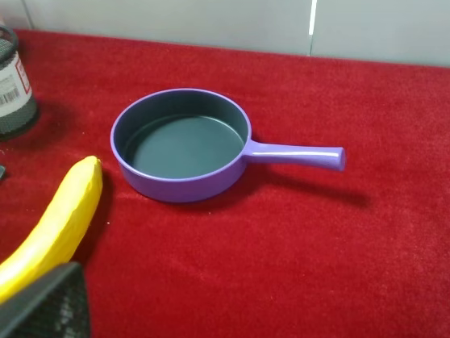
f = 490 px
If this photo were printed as a transparency, would the banana appear on the right or left when viewed face-up?
Answer:
Left.
To place a caption next to the banana outside the gap between the banana and the gripper, should it sit to the right or left of the banana?
Answer:
Left.
